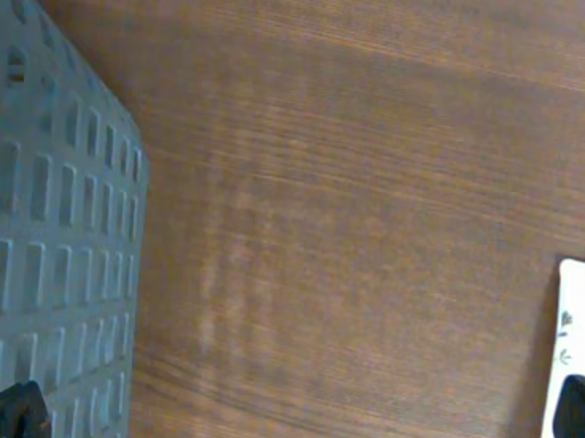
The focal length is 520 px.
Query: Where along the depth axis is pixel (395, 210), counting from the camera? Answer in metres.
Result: 0.362 meters
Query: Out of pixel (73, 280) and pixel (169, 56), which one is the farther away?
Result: pixel (169, 56)
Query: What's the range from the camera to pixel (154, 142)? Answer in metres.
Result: 0.390 meters
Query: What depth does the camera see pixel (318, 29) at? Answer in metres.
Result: 0.385 meters
